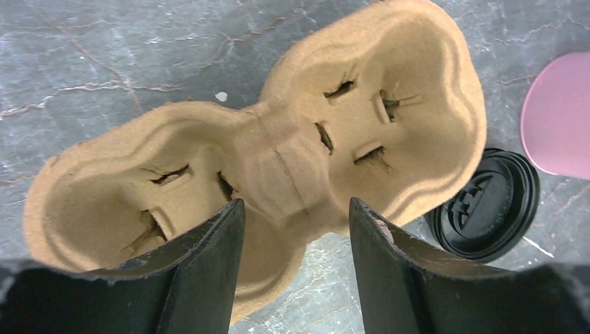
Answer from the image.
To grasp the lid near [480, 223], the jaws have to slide right.
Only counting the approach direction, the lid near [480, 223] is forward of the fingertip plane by 4.0 cm.
